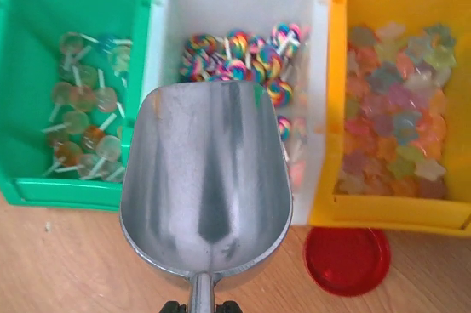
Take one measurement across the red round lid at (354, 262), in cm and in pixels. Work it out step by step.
Physical size ≈ 6.3 cm
Edge pixels: (305, 261), (389, 264)
Size in the image = √((389 - 305)² + (264 - 261)²) = 84 px
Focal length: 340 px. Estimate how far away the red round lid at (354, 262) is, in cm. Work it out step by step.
Distance from the camera = focal length × physical size / size in the image = 340 × 6.3 / 84 = 25.5 cm
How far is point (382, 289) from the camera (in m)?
0.262
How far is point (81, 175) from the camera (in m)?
0.293
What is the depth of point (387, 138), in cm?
26.7
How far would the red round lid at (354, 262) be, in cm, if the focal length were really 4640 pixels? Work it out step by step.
Distance from the camera = focal length × physical size / size in the image = 4640 × 6.3 / 84 = 348.0 cm
